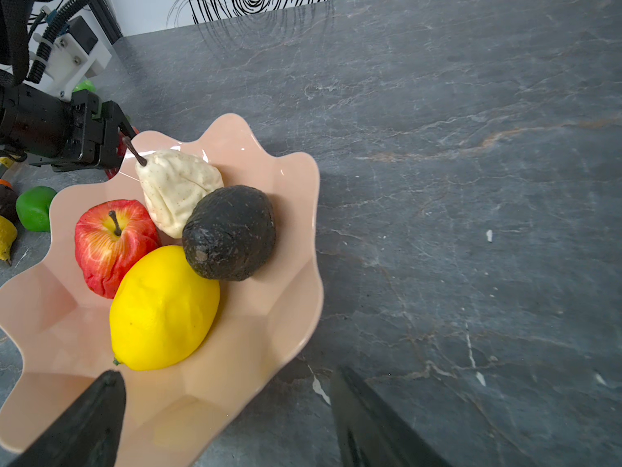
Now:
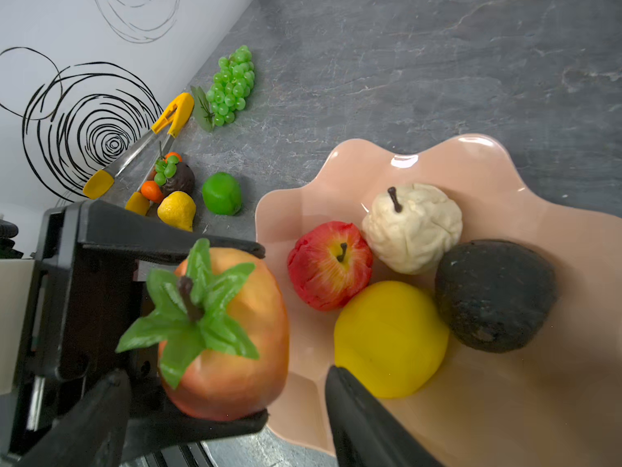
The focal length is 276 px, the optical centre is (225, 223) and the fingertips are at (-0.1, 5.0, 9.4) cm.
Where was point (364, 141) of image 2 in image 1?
[155, 132]
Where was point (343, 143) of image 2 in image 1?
[138, 135]
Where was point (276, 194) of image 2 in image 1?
[76, 188]
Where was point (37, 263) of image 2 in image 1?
out of view
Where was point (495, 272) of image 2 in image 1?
[215, 201]
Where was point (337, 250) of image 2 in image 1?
[110, 222]
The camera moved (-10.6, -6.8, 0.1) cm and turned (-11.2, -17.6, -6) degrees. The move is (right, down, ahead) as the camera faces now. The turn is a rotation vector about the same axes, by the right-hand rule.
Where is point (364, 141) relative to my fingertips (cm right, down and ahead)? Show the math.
Match in image 1: (155, 132)
Lens distortion: small
Corrected for the turn = (155, 132) rotated by (11.2, 17.6, 6) degrees = (252, 67)
Shift in x = 252 − 364 = -112 px
Pixels from centre = 252 − 225 = 27 px
Depth = (focal length × move right − pixels from centre × move ahead) ÷ shift = (276 × (-10.6) − 27 × 0.1) ÷ (-112) = (-2925.6 − 2.7) ÷ (-112) = -2928.3 ÷ (-112) = 26.1 cm
Right of the camera ≈ 13.1 cm
Down from the camera ≈ -7.3 cm
From the fingertips = (right, down, depth) − fingertips = (13.1, -7.3, 26.1) − (-0.1, 5.0, 9.4) = (13.2, -12.3, 16.7) cm
Would the fingertips close on that exact spot? no
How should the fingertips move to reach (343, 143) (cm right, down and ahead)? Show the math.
Match in image 1: (138, 135)
Lens distortion: small
Corrected for the turn = (138, 135) rotated by (11.2, 17.6, 6) degrees = (235, 71)
Shift in x = 235 − 343 = -108 px
Pixels from centre = 235 − 225 = 10 px
Depth = (focal length × move right − pixels from centre × move ahead) ÷ shift = (276 × (-10.6) − 10 × 0.1) ÷ (-108) = (-2925.6 − 1) ÷ (-108) = -2926.6 ÷ (-108) = 27.1 cm
Right of the camera ≈ 11.6 cm
Down from the camera ≈ -7.3 cm
From the fingertips = (right, down, depth) − fingertips = (11.6, -7.3, 27.1) − (-0.1, 5.0, 9.4) = (11.7, -12.3, 17.7) cm
Would the fingertips close on that exact spot? no
